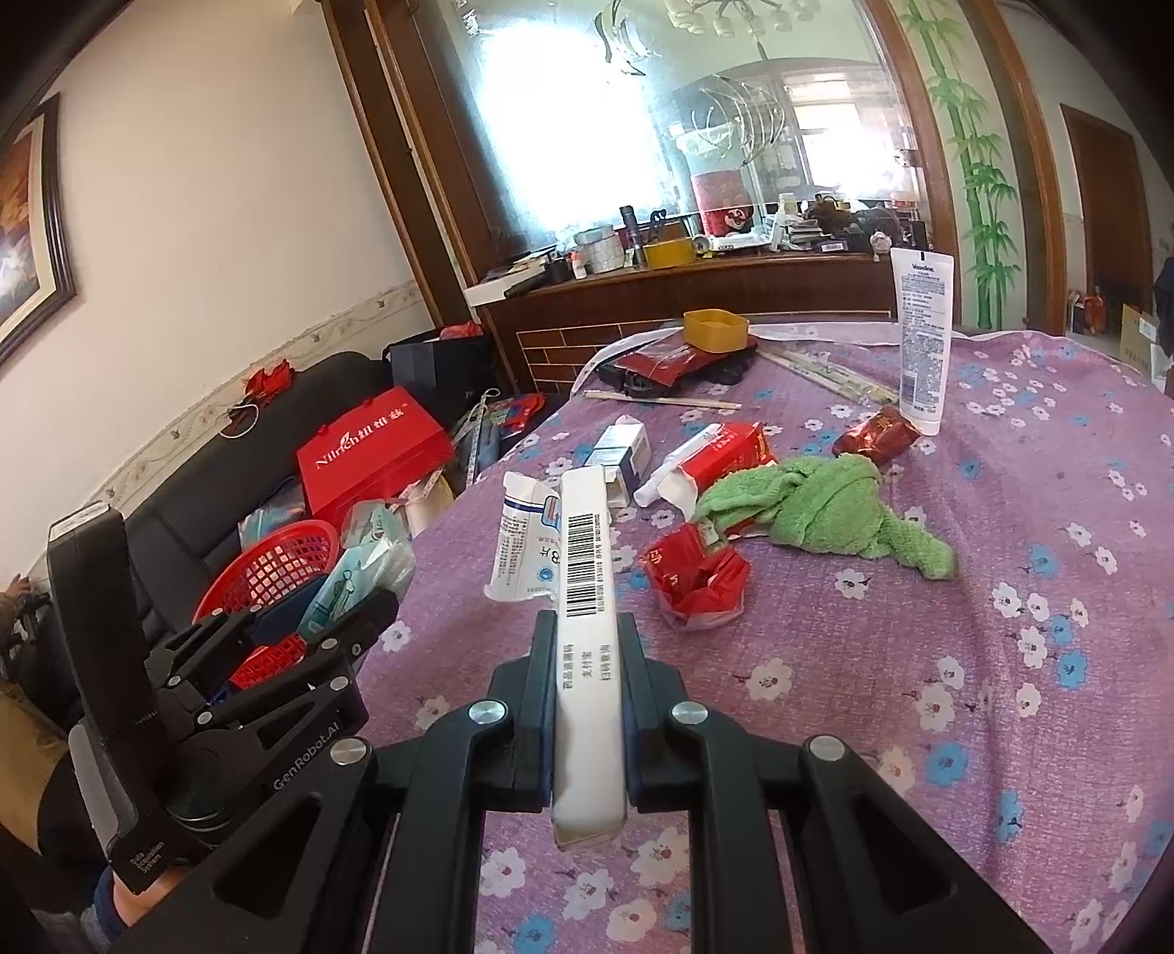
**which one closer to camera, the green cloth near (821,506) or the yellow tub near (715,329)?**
the green cloth

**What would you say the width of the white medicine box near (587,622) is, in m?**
about 0.014 meters

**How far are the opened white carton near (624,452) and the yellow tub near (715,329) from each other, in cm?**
about 21.3 centimeters

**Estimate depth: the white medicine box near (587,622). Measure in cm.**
about 10.5 centimeters

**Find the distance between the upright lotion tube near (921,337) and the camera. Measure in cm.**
about 27.0 centimeters

